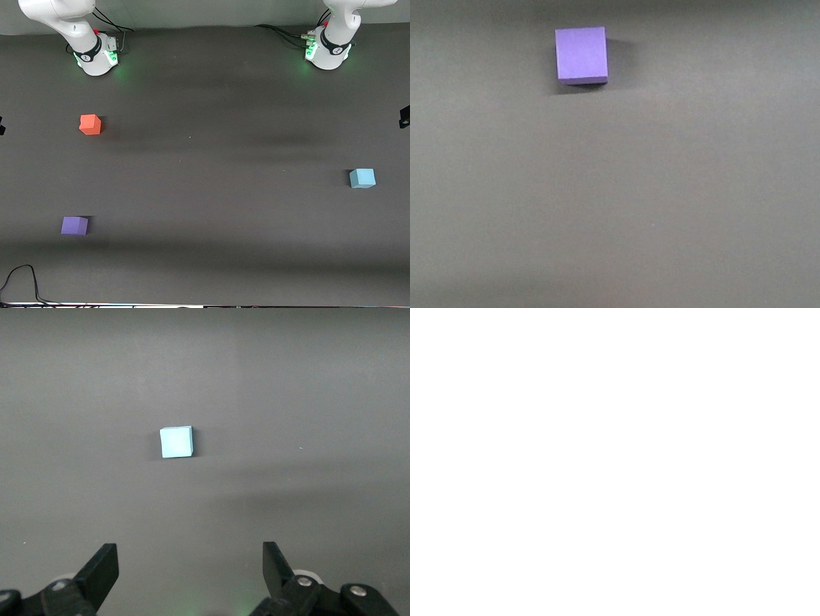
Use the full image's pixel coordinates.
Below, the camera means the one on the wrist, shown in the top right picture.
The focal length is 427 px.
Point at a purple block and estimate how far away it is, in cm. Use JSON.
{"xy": [582, 53], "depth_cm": 52.9}
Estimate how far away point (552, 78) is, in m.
0.59
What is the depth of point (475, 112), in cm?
59.1
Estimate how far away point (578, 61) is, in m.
0.53
